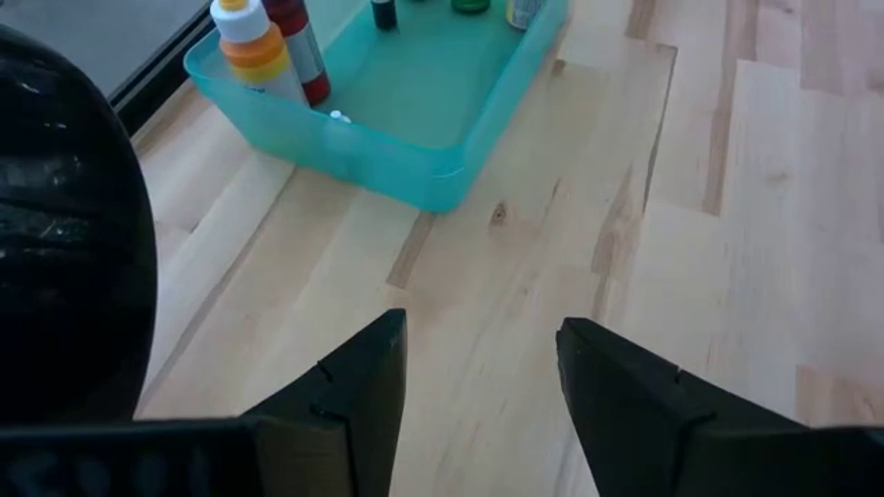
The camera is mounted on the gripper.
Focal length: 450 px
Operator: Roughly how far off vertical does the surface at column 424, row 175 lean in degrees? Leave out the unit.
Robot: 5
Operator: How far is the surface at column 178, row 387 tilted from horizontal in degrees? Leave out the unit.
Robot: 0
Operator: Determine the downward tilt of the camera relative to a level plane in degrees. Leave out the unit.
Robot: 60
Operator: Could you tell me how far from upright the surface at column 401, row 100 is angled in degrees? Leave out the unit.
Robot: 90
